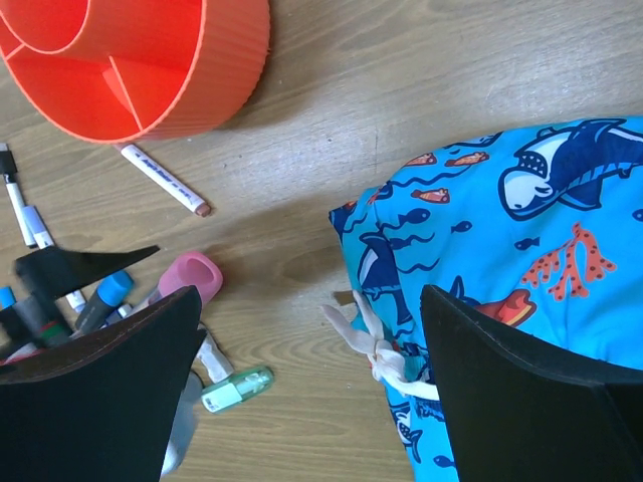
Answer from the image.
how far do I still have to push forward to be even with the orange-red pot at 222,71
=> 13.1 centimetres
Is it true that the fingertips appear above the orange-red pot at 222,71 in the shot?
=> no
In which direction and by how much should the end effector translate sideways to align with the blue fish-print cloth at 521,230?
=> right 11.1 centimetres
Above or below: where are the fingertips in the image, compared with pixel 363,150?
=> below
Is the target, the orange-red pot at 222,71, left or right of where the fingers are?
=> left
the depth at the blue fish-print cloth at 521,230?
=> 20.7 centimetres
